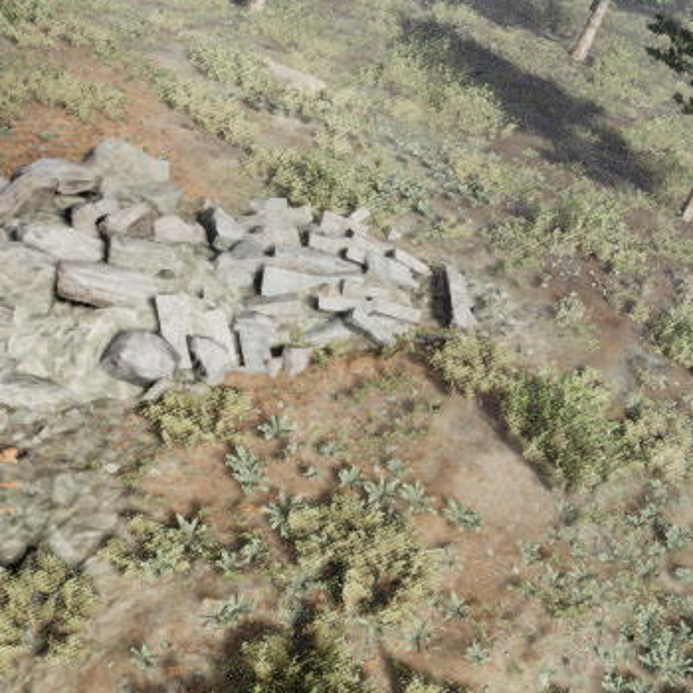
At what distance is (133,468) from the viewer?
6267 mm

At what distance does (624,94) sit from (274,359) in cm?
1613

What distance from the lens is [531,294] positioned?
30.4ft

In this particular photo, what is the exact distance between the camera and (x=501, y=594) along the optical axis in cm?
561

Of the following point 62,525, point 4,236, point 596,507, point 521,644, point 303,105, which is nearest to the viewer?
point 521,644

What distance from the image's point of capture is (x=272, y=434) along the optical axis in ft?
21.7

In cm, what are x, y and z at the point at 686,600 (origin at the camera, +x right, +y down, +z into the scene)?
(350, 262, 578)

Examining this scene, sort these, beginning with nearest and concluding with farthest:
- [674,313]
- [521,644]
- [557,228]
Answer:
[521,644] < [674,313] < [557,228]

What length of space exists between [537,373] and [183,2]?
11986 mm

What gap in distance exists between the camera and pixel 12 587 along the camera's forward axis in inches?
208

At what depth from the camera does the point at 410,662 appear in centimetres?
506

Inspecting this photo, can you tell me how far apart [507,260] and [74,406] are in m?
6.36

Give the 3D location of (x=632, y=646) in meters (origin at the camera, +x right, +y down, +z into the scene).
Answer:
(2.72, 2.86, 5.37)

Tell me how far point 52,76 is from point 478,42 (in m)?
12.8

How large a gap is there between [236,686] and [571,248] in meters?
8.40

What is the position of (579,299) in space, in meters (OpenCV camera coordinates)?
(3.55, -0.70, 9.33)

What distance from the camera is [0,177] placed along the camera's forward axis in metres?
8.69

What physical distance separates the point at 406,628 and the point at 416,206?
24.7ft

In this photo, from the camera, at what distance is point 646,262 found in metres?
10.7

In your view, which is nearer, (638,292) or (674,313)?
(674,313)

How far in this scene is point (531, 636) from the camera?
17.4 feet

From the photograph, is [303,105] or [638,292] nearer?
[638,292]

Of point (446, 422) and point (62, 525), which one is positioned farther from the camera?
point (446, 422)
